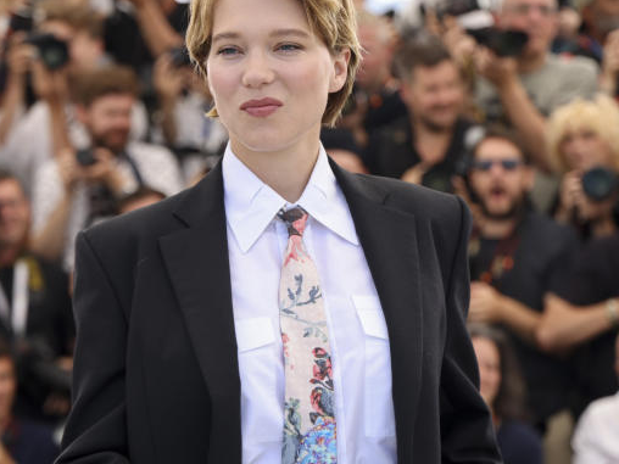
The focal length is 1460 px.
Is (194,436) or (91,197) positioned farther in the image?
(91,197)

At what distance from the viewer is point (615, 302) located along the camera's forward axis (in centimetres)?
355

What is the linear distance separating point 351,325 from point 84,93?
277cm

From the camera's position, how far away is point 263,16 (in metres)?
1.28

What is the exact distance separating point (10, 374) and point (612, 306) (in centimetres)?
147

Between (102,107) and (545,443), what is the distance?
1.45 meters

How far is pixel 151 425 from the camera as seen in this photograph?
125 cm

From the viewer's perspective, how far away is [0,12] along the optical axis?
4.35 meters

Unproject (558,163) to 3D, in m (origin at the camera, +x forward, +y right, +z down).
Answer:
(3.77, 0.63, -0.17)

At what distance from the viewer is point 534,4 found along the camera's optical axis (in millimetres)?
3930

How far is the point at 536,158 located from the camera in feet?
12.6

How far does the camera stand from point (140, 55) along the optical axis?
167 inches

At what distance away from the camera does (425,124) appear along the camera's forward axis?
380 centimetres

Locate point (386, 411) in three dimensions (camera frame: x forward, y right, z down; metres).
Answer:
(1.27, 0.07, 0.16)

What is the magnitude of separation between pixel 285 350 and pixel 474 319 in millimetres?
2369

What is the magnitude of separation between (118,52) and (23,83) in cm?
29

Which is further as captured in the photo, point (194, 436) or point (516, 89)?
point (516, 89)

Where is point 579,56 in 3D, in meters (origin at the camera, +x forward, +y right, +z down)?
(3.99, 0.72, -0.47)

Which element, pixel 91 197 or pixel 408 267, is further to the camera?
pixel 91 197

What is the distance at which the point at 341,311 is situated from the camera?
50.7 inches

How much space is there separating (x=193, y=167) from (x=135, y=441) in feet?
8.94
